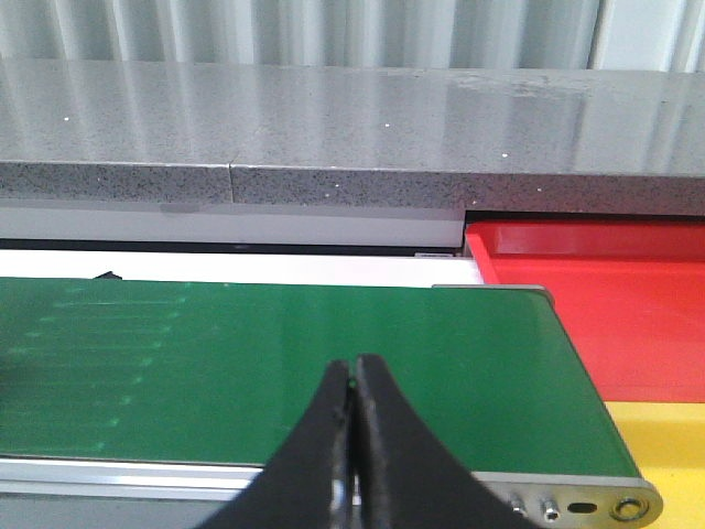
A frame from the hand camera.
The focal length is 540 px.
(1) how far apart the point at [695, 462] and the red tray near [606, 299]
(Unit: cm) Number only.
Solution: 18.5
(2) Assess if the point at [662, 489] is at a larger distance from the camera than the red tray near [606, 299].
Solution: nope
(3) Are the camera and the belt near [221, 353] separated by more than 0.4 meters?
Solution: nope
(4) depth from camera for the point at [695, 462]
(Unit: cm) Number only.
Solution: 31.3
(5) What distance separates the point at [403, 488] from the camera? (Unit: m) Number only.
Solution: 0.067
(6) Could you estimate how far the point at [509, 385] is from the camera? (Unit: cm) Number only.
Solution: 27.8
